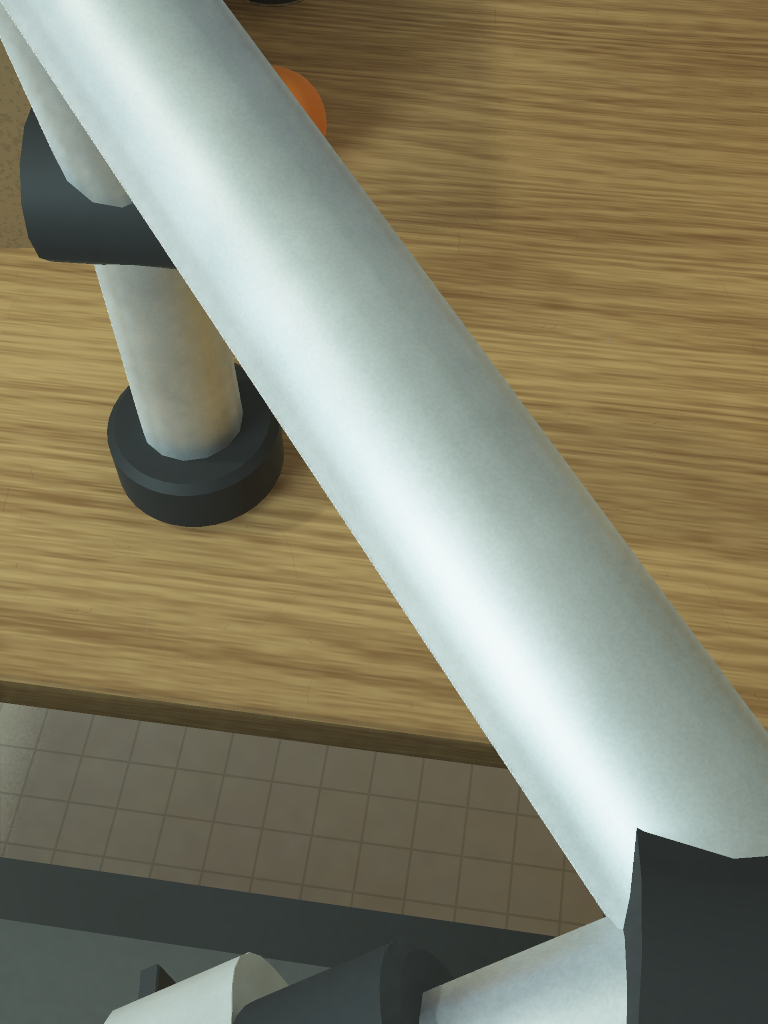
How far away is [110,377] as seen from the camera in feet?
2.233

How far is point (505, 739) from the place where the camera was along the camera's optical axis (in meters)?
0.266

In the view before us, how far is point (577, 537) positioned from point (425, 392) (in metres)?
0.044

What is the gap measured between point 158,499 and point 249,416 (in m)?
0.058

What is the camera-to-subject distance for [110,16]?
0.315 meters

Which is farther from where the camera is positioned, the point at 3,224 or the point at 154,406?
the point at 3,224

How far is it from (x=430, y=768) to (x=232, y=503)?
70.8 centimetres

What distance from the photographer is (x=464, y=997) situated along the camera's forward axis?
26.0cm

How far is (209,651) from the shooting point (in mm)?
593

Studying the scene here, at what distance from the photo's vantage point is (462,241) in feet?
2.390

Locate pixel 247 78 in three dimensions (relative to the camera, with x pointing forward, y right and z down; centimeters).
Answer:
(31.1, -3.3, -10.3)

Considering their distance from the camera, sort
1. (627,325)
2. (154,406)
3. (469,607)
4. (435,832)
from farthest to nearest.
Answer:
(435,832), (627,325), (154,406), (469,607)

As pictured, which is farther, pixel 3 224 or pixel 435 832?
pixel 435 832

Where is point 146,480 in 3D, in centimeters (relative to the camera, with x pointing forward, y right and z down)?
(60.4, -11.0, -1.5)

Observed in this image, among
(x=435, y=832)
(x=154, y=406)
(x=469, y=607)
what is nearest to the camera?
(x=469, y=607)

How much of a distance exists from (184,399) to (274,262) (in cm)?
28.7

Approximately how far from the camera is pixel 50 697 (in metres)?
0.598

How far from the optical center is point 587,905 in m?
1.192

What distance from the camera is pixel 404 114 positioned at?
2.580 ft

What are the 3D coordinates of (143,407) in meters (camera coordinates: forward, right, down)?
(0.585, -0.108, -0.047)

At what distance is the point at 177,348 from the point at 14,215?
0.226 m

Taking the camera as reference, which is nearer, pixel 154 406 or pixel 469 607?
pixel 469 607

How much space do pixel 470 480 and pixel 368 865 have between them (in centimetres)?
100.6
